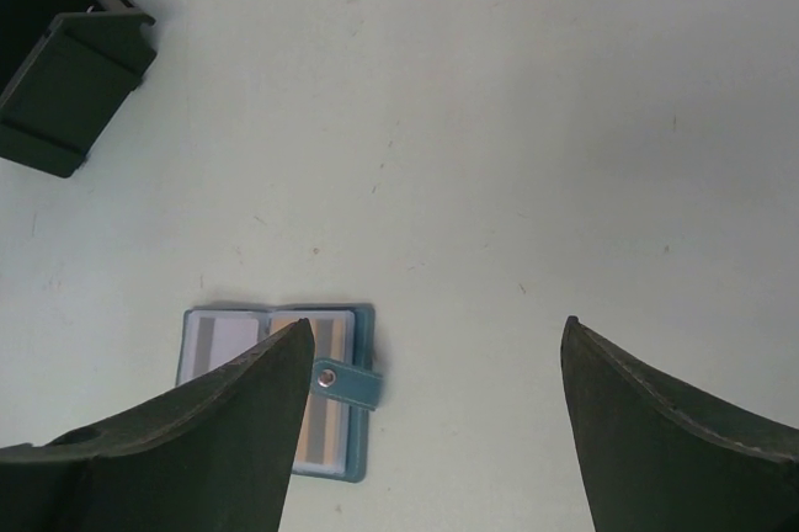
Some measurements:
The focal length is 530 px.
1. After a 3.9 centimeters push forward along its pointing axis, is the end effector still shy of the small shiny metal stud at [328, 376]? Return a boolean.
True
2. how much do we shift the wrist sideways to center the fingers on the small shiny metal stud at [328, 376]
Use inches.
2.4 left
